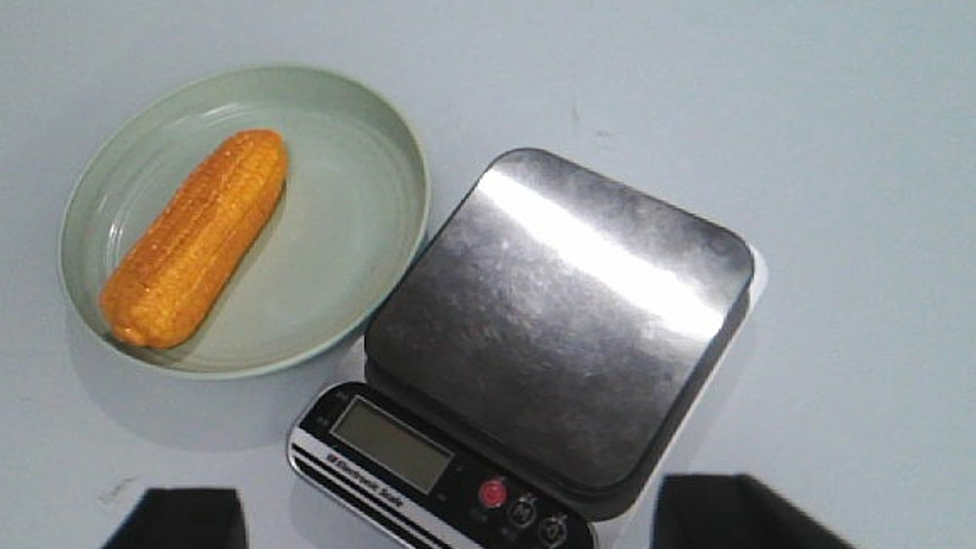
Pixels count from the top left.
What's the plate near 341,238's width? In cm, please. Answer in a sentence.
Width-wise, the plate near 341,238 comes in at 19.3cm.
